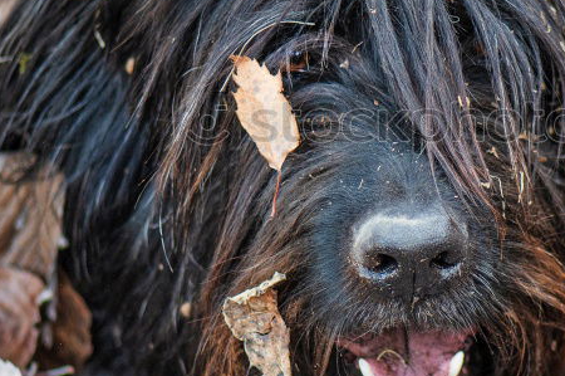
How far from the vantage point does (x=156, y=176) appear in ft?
9.37

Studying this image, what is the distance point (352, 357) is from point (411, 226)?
50cm

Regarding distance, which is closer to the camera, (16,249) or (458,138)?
(458,138)

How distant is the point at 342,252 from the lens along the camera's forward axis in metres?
2.46

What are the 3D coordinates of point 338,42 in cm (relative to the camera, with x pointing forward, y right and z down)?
(260, 11, -30)

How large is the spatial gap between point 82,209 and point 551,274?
112 centimetres

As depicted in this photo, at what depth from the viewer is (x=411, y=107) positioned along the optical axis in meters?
2.51

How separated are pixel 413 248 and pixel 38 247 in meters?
1.15

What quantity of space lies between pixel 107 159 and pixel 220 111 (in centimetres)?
45

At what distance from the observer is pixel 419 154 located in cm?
250

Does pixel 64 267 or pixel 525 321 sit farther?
pixel 64 267

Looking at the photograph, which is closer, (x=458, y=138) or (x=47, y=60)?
(x=458, y=138)

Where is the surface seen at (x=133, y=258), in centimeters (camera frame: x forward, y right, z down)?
(303, -34, 16)

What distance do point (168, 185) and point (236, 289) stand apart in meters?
0.34

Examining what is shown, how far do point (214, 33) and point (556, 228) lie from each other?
0.84 meters

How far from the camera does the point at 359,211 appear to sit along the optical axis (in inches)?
95.9

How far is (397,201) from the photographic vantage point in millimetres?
2404

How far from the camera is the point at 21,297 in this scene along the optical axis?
311 centimetres

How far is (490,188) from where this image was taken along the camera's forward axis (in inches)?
99.2

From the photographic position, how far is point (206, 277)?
9.13 feet

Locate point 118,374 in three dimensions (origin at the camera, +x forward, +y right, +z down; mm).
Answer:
(3228, -400, 455)
